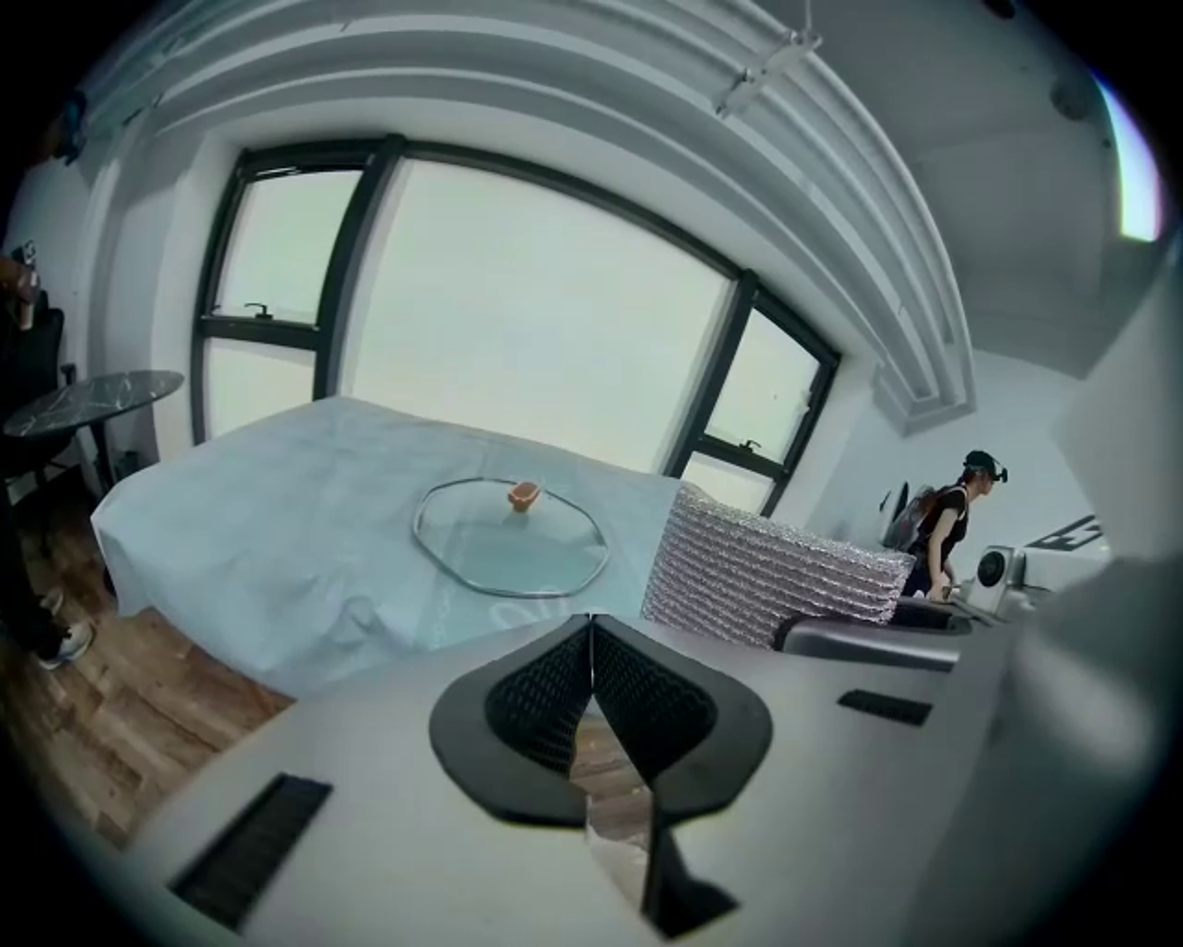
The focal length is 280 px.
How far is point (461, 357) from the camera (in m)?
1.075
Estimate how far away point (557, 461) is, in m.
0.824
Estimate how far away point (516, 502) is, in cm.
39.0
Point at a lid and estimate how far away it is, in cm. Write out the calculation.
Location: (512, 544)
Opposite edges: (414, 515), (604, 566)
Size in pixels = √((604 - 414)² + (566 - 515)²) = 197 px
Physical size ≈ 29.3 cm
Distance = focal length · physical size / size in pixels = 280 · 29.3 / 197 = 41.6 cm
